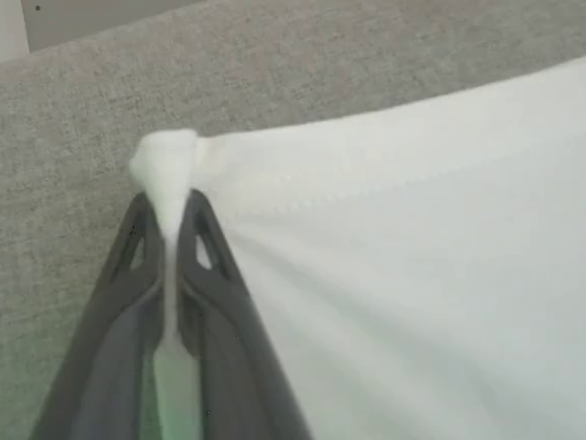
Please verify whether the lens is less than 100 cm from the spot at pixel (107, 0).
a: Yes b: No
Answer: a
From this vantage point, how far off is the spot at pixel (49, 308)?
a: 4.8 cm b: 8.9 cm
Answer: b
what depth is the spot at pixel (42, 272) at
a: 15.9 cm b: 9.1 cm
Answer: b
Work out how far the spot at pixel (107, 0) is from the spot at pixel (43, 17).
a: 7.3 cm b: 3.7 cm c: 1.9 cm
Answer: a
I want to know how far the spot at pixel (49, 308) is from the spot at pixel (42, 272). [centimeters]
Answer: 0.7 cm.
Work out how far the spot at pixel (168, 108) is from the camera's viewpoint.
a: 52.3 cm b: 5.2 cm c: 11.2 cm d: 24.3 cm
Answer: c
Depth to the spot at pixel (10, 195), please.
a: 44.6 cm b: 20.7 cm c: 9.6 cm
Answer: c
